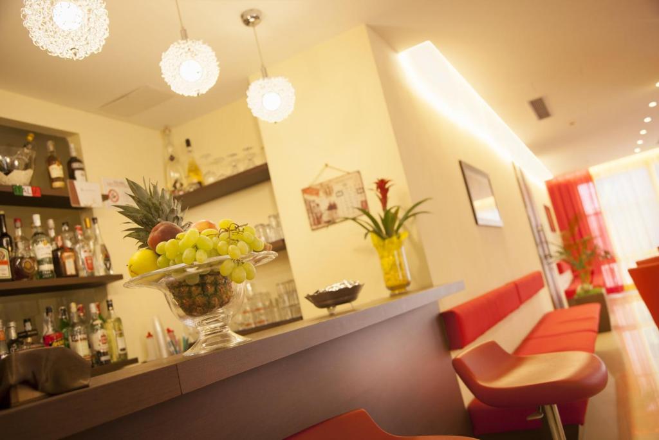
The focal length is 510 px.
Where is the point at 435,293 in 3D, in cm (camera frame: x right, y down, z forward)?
(50, 34, 239)

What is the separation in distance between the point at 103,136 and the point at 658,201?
11757 mm

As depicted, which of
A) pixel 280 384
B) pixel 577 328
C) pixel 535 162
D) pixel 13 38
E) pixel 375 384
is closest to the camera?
pixel 280 384

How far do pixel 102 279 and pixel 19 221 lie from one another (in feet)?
1.81

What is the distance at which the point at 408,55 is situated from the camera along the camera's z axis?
13.0 feet

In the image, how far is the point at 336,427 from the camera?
4.31 ft

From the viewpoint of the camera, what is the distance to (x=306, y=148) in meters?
3.43

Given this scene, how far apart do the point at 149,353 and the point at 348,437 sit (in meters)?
2.49

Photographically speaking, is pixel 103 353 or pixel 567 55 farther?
pixel 567 55

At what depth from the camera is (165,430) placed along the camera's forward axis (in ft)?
3.70

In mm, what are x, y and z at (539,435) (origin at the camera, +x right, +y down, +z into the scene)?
(1059, 1087, 2572)

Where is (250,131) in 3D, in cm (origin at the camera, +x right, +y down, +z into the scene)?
(-60, -67, 388)

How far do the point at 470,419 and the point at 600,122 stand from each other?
6304mm

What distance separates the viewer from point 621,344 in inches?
211

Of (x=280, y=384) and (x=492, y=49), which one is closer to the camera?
(x=280, y=384)

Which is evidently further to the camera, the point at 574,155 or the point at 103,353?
the point at 574,155

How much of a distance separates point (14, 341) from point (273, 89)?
1.85m

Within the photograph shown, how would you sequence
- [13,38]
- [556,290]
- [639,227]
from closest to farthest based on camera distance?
[13,38]
[556,290]
[639,227]

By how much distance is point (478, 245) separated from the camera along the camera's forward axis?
14.1 feet

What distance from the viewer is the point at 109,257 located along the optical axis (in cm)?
328

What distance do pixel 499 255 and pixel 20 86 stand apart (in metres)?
4.15

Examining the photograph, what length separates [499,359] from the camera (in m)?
2.34

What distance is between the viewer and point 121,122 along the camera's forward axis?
381 centimetres
